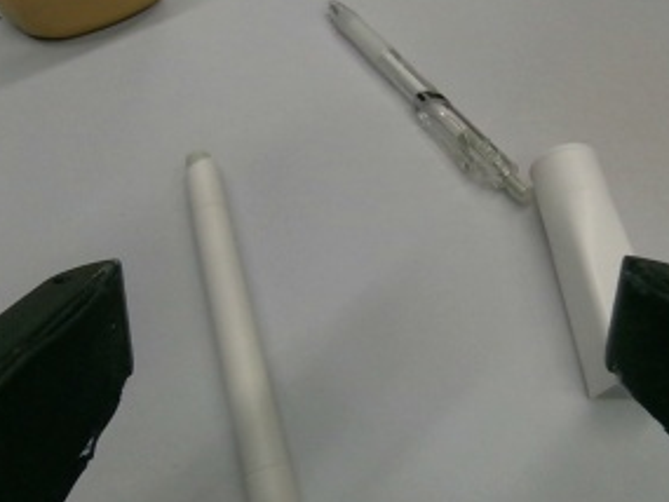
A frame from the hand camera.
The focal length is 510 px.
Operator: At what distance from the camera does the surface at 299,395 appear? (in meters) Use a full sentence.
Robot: The distance between the lens and the surface at 299,395 is 0.156 meters.
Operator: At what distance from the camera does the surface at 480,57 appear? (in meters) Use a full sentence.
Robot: The distance between the lens and the surface at 480,57 is 0.256 meters.
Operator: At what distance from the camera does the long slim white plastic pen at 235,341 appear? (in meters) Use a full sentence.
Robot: The distance between the lens and the long slim white plastic pen at 235,341 is 0.158 meters.
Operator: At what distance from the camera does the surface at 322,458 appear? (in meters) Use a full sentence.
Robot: The distance between the lens and the surface at 322,458 is 0.147 meters.
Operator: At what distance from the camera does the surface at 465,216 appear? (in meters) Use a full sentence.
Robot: The distance between the lens and the surface at 465,216 is 0.199 meters.
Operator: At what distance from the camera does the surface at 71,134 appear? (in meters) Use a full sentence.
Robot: The distance between the lens and the surface at 71,134 is 0.209 meters.
